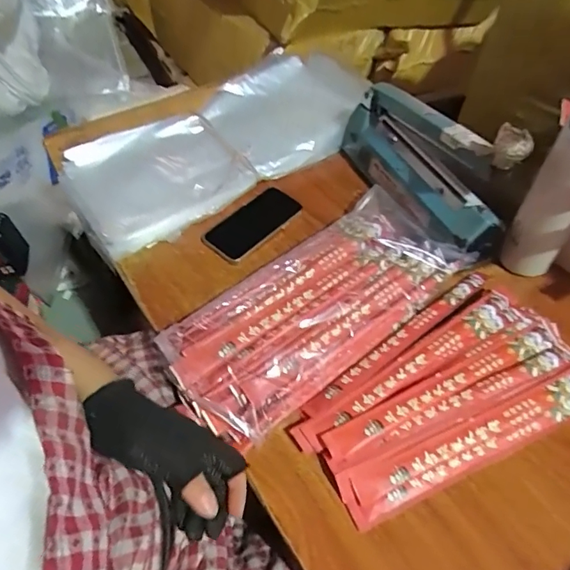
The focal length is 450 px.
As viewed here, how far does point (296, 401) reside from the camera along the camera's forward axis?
1.597 feet

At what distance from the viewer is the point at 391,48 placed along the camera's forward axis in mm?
1265

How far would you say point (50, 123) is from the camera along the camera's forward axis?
1.067 metres

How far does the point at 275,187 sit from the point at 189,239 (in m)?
0.162

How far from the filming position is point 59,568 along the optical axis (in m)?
0.222

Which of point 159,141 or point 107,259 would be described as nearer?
point 107,259

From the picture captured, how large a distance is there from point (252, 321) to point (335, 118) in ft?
1.386

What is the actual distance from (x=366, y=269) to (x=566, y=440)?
0.916ft

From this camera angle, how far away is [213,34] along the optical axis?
4.449 ft

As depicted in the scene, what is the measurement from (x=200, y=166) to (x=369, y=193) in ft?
0.858

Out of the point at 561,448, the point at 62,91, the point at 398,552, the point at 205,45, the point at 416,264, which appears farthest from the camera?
the point at 205,45

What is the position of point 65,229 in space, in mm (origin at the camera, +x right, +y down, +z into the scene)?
(-436, -110, 897)

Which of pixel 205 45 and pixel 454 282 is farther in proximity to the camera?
pixel 205 45

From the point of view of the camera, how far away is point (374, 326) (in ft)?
1.744

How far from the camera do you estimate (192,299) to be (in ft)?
1.883

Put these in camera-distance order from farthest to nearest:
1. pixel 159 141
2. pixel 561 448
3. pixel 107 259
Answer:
1. pixel 159 141
2. pixel 107 259
3. pixel 561 448

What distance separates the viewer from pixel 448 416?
47.3cm

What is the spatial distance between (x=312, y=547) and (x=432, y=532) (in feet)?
0.375

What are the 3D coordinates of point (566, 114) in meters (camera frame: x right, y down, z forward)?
(0.327, -0.199, 0.524)

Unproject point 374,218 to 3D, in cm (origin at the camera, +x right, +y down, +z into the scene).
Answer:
(11.9, -8.8, 60.0)

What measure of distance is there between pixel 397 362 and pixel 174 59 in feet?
4.628

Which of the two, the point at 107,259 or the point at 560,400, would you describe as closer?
the point at 560,400

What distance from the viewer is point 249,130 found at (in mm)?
747
